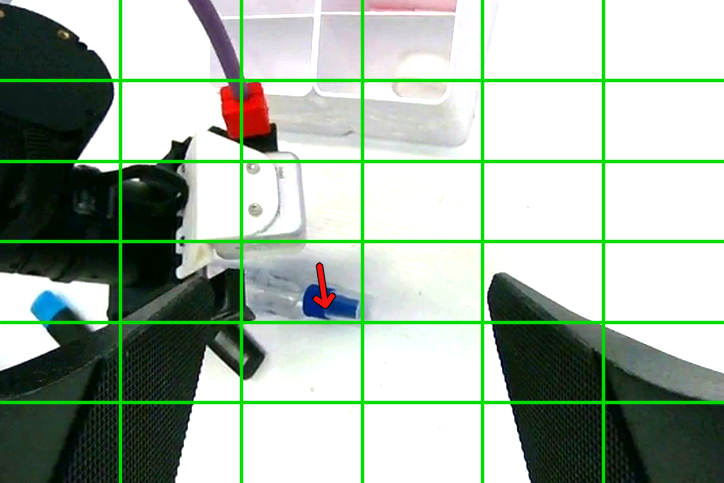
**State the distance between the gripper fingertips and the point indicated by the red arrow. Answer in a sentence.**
The straight-line distance between the gripper tips and the point indicated by the red arrow is 8.5 in.

